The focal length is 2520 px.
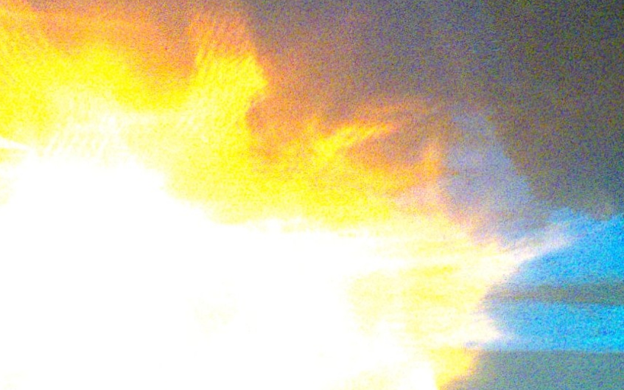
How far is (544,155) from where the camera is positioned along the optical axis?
1830 inches

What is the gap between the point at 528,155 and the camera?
153ft

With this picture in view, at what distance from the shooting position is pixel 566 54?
48.6 metres

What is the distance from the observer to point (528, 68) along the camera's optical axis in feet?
167

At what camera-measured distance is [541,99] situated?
4562 centimetres

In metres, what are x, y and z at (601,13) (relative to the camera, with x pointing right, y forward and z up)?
(5.13, 44.72, 3.20)

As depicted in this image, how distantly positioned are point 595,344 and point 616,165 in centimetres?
1436

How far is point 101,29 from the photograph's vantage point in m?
7.81

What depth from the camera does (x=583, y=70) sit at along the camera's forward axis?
4885cm

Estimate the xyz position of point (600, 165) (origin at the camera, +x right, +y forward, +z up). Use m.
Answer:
(5.28, 46.14, 0.54)

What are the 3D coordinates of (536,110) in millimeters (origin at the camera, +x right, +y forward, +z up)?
(4279, 48008, 1602)

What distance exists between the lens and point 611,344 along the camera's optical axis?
31.8 m

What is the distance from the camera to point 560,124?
150ft
